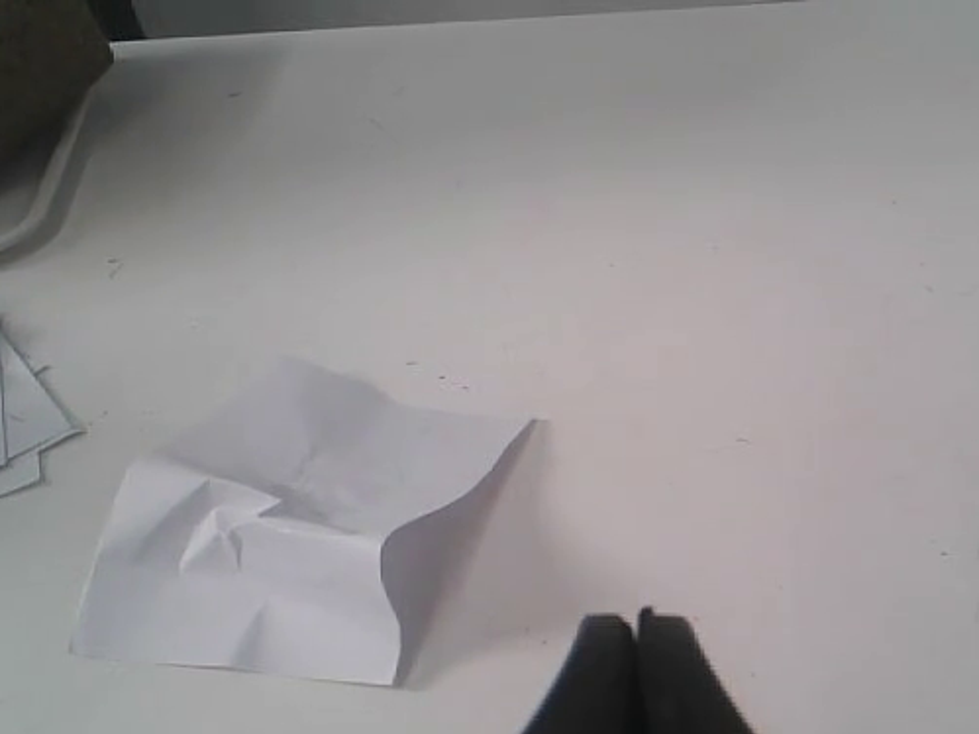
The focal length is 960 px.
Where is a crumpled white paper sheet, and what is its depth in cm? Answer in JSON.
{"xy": [293, 521], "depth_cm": 28.8}
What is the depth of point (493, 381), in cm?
37.3
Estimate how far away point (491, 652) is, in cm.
28.2
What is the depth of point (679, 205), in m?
0.468
